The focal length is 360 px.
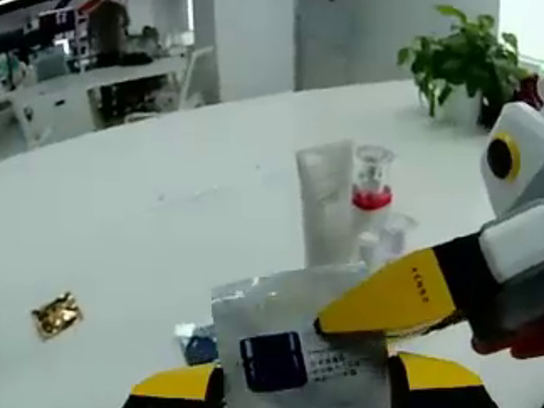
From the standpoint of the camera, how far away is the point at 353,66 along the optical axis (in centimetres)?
318.7

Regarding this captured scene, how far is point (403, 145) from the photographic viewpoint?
0.780m

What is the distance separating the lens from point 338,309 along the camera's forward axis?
0.123 metres

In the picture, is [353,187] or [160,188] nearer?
[353,187]

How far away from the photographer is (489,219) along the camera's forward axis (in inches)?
19.41

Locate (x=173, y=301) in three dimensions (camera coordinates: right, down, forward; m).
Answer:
(-0.115, 0.113, 0.393)

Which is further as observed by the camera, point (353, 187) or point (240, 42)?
point (240, 42)

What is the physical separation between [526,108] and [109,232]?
1.809 feet

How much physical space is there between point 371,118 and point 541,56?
5.759 ft

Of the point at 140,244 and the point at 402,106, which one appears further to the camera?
the point at 402,106

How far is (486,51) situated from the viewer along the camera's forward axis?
30.08 inches

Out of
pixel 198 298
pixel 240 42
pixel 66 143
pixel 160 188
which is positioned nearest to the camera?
pixel 198 298

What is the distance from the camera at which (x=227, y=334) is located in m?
0.127

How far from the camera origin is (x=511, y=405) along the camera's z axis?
23.0 centimetres

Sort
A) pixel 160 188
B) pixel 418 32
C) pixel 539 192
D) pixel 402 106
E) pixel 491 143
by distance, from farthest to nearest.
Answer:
pixel 418 32 → pixel 402 106 → pixel 160 188 → pixel 491 143 → pixel 539 192

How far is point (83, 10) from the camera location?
153.50 inches

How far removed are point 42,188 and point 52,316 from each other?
441mm

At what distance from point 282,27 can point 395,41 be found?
3.239 ft

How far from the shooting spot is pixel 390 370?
0.333ft

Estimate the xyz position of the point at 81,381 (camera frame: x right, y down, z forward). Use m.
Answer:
(-0.195, 0.178, 0.288)

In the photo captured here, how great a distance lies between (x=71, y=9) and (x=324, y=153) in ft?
17.216

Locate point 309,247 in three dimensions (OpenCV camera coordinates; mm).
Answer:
(34, 39, 318)

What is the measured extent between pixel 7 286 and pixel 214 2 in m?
2.689
